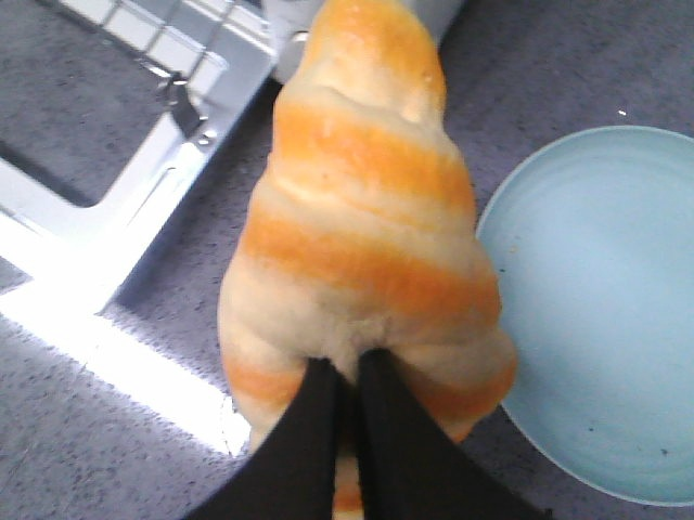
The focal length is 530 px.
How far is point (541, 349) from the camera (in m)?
0.306
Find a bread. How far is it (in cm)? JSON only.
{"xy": [360, 257], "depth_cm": 11.1}
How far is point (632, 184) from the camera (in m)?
0.325
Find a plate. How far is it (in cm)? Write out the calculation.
Location: (587, 230)
Edge pixels: (586, 131), (586, 482)
Apparent size = 482 - 131 = 351 px
Actual size ≈ 19.1 cm
Depth = focal length × actual size / apparent size = 530 × 19.1 / 351 = 28.8 cm
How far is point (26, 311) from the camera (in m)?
0.287
